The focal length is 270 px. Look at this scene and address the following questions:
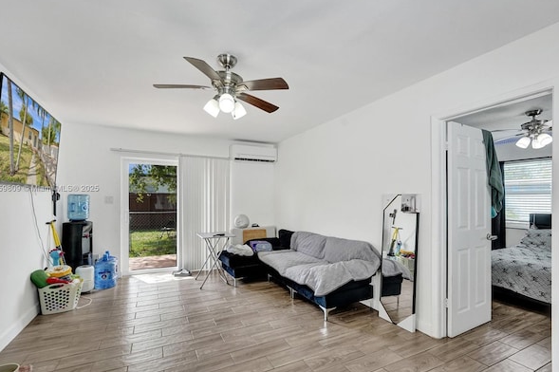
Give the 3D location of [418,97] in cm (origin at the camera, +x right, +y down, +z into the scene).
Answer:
(142, -91, 281)

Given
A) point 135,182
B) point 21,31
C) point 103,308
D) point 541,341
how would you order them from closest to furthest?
point 21,31 < point 541,341 < point 103,308 < point 135,182

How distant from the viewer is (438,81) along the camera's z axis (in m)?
2.62

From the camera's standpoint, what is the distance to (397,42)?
2083 mm

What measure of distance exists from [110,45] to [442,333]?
3.78 m

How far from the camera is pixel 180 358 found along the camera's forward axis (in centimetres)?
225

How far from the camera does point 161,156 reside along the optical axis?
497 centimetres

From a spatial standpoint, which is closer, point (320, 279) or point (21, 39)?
point (21, 39)

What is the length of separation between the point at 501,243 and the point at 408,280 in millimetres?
3833

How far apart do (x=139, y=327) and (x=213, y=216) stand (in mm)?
2601

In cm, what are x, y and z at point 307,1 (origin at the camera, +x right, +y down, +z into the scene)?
(17, -110, 165)

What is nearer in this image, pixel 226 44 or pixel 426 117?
pixel 226 44

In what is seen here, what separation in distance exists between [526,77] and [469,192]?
3.87 ft

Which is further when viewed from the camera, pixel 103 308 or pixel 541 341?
pixel 103 308

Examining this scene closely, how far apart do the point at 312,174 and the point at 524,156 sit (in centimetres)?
396

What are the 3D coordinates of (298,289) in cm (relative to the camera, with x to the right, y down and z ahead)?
(23, 128, 336)

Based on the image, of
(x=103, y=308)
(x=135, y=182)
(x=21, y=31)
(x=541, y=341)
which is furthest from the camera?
(x=135, y=182)

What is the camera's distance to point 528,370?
2072mm

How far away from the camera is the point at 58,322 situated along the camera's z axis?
2.90 meters

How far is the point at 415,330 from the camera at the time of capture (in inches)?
106

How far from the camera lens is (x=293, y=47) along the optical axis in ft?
7.10

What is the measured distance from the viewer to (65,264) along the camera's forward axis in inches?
148

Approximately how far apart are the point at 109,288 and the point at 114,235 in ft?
3.00
